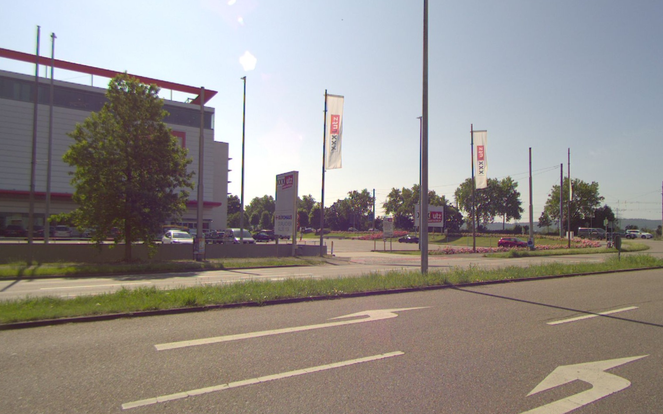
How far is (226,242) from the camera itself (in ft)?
109

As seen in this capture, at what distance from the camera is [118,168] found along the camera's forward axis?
24.2 metres

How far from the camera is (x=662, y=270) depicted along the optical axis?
48.4 ft

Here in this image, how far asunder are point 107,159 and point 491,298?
71.1ft

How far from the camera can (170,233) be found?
3314 cm

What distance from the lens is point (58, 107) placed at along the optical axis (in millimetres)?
73079

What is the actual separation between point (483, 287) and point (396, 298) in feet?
9.32

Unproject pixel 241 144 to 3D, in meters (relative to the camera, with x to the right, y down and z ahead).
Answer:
(-7.16, -4.74, 34.70)

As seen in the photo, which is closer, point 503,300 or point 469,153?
point 503,300

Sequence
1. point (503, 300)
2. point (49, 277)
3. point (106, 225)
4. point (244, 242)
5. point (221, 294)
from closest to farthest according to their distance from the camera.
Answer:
point (221, 294) < point (503, 300) < point (49, 277) < point (106, 225) < point (244, 242)

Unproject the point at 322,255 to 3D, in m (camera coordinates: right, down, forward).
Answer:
(-0.59, 3.08, 28.48)

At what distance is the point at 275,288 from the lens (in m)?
8.58

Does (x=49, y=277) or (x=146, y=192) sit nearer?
(x=49, y=277)

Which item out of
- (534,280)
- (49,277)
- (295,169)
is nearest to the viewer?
(534,280)

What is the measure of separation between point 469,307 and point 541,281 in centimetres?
478

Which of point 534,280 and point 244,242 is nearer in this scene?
point 534,280

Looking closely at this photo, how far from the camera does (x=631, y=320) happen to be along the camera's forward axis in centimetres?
675

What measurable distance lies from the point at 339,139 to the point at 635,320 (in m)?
24.7

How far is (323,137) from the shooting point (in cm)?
3040

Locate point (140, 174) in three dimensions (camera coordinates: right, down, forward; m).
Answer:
(-10.28, -1.70, 23.64)

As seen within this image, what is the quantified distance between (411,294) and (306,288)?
2.26 m

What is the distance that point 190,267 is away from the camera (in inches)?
798

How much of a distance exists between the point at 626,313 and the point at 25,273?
64.3ft
